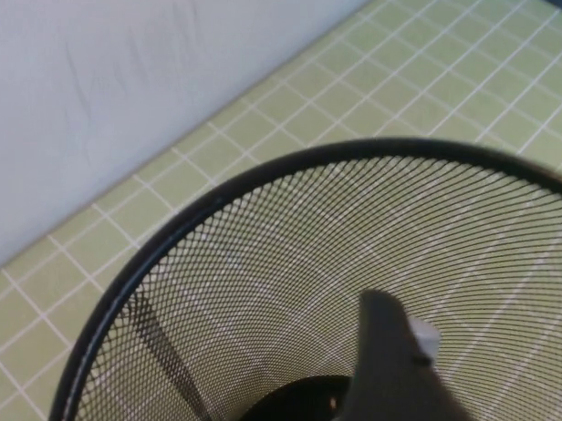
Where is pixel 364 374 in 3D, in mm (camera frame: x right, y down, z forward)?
(12, 23, 77)

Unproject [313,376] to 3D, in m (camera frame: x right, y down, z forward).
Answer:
(0.027, 0.141, 0.466)

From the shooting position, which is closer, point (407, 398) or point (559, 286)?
point (407, 398)

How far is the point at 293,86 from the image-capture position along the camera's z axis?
64.2cm

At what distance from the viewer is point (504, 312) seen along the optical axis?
489 mm

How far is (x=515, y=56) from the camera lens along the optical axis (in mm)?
660

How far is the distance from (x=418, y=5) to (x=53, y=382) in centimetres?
60.2

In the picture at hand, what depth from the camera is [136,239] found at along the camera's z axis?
1.743 ft

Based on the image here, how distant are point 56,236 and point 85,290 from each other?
0.225 feet

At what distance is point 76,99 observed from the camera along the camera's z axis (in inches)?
17.38

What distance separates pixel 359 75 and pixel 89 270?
371mm

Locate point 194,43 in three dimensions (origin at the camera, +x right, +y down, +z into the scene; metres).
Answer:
(-0.077, -0.149, 0.494)

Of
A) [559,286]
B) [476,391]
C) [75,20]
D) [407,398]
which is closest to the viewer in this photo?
[407,398]

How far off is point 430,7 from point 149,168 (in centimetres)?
41.5

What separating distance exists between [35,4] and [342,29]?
417mm

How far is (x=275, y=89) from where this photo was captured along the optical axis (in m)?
0.639

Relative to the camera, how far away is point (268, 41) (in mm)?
574

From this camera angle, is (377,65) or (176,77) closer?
(176,77)

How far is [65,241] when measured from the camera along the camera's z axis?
1.733ft

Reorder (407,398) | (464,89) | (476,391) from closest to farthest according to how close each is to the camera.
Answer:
(407,398), (476,391), (464,89)

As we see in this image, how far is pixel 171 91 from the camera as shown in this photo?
1.691 ft

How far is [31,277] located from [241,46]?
0.295 meters

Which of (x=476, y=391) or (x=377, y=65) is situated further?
(x=377, y=65)
